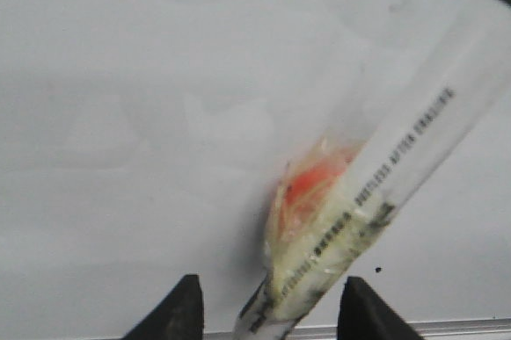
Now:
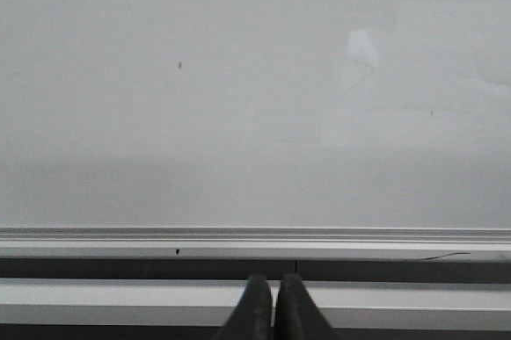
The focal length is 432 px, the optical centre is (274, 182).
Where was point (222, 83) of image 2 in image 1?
out of view
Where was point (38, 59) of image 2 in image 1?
out of view
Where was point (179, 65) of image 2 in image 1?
out of view
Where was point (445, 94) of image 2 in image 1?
out of view
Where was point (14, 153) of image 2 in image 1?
out of view
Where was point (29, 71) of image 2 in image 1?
out of view
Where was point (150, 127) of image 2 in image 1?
out of view
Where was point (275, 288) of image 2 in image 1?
on the gripper
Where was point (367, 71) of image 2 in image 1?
out of view
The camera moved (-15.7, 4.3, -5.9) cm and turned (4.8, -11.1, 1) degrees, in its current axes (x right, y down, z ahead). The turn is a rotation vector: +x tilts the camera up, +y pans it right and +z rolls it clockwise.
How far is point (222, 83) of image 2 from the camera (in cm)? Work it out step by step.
Same point in image 1: out of view, so can't triangulate
Estimated depth ~ 19.0 cm
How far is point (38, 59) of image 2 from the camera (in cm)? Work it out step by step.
Same point in image 1: out of view, so can't triangulate
Estimated depth ~ 18.9 cm
